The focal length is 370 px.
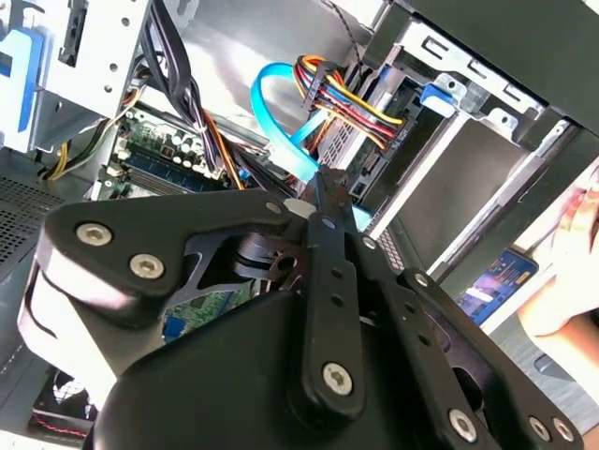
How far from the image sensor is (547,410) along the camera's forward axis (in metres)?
0.085

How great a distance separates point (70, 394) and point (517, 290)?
0.493 meters

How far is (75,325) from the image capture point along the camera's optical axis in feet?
0.219

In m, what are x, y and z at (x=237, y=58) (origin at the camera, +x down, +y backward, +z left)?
(-0.139, -0.312, 0.052)

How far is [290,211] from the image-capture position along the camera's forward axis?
0.122 m

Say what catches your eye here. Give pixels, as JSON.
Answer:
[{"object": "light blue data cable", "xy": [276, 127]}]

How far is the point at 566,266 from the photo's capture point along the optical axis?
423 millimetres

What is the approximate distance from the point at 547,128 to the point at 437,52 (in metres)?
0.070

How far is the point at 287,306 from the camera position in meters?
0.086

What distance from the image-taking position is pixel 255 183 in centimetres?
32.6

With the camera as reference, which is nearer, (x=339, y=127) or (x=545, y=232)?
(x=339, y=127)

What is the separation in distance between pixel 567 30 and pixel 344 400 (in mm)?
177

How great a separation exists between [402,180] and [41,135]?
0.193 metres

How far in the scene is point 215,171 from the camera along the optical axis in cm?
32.1

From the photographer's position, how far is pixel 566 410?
2.097 meters

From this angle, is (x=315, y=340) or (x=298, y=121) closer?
(x=315, y=340)

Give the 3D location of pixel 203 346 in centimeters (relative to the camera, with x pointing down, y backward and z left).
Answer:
(2.2, -6.7, 1.7)

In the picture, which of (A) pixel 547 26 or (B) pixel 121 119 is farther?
(B) pixel 121 119
